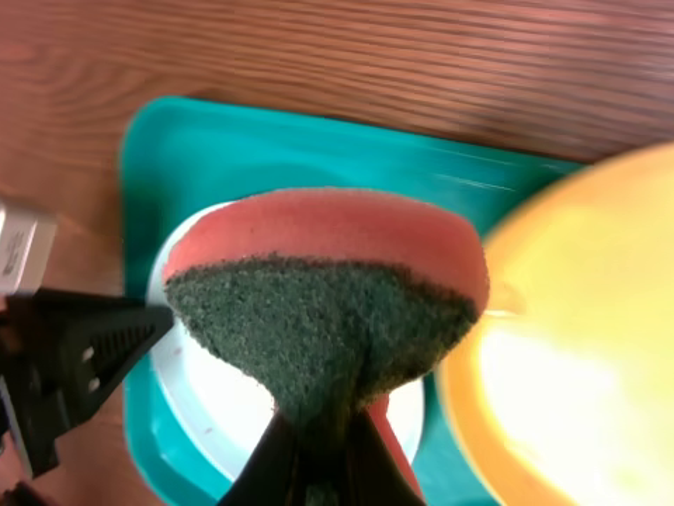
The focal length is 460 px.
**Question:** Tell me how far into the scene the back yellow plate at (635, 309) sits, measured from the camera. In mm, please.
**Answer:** 176 mm

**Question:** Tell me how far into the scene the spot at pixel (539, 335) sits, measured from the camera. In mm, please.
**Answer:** 195 mm

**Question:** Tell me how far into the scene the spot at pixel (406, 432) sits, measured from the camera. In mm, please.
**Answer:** 240 mm

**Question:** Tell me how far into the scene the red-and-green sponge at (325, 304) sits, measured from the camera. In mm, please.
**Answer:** 67 mm

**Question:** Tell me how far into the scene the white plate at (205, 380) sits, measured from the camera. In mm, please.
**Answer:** 312 mm

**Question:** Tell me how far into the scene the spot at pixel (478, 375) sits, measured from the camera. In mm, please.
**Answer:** 212 mm

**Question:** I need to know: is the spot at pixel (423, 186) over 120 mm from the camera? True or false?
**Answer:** true

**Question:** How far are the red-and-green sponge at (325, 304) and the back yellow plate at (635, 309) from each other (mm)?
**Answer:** 159 mm

